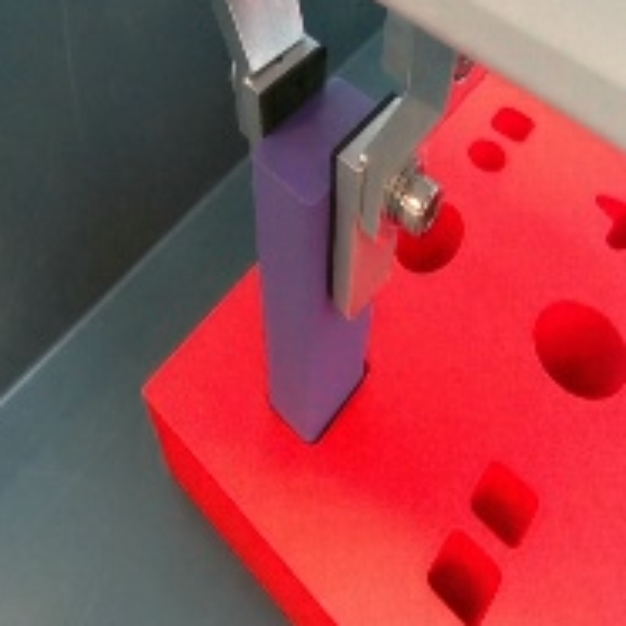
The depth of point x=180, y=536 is 0.220m.
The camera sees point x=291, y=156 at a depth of 0.131m.
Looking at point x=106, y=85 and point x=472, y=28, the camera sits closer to point x=472, y=28.
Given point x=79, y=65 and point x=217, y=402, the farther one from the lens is point x=79, y=65.
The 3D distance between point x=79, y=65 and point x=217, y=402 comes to 0.142m.
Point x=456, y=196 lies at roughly 0.246m from the camera.
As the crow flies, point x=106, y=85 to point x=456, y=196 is 0.172m.
